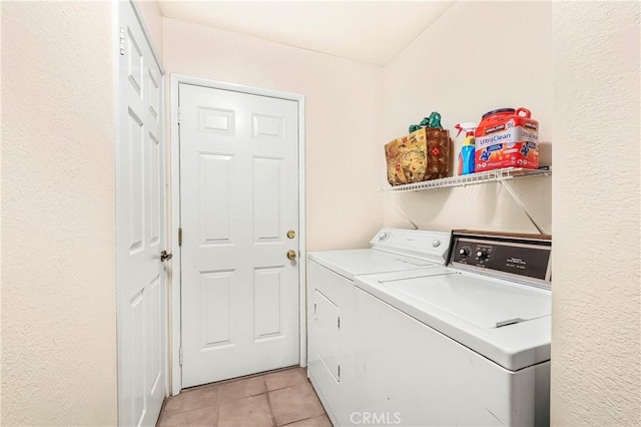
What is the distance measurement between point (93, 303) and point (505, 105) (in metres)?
1.96

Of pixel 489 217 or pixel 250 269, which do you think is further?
pixel 250 269

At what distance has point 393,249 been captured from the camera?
6.27 feet

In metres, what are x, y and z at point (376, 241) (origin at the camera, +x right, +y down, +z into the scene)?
(0.44, 0.22, 2.14)

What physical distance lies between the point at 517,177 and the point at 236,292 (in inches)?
74.8

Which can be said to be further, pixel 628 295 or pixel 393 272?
pixel 393 272

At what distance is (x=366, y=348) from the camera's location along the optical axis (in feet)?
3.78

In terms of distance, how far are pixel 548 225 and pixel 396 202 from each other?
1147 millimetres

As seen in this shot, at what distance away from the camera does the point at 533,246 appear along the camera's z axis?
114 cm

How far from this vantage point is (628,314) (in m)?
0.40

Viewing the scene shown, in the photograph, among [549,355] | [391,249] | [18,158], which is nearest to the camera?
[18,158]

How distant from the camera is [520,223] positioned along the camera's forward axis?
1.33 meters

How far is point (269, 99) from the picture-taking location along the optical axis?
209 centimetres

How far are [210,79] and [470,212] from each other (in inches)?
77.2

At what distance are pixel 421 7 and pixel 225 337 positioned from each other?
263 cm

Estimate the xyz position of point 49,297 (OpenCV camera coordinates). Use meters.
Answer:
(-0.62, 0.19, 0.61)

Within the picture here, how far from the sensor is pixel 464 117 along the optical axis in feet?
5.43

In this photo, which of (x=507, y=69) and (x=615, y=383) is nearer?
(x=615, y=383)

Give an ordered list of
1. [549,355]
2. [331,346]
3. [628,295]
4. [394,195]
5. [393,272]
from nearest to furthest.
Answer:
[628,295] < [549,355] < [393,272] < [331,346] < [394,195]

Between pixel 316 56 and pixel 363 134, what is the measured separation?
0.74m

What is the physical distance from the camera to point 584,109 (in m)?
0.46

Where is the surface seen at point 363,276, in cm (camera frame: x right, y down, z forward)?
(20, 29, 126)

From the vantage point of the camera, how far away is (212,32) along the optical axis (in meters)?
1.92
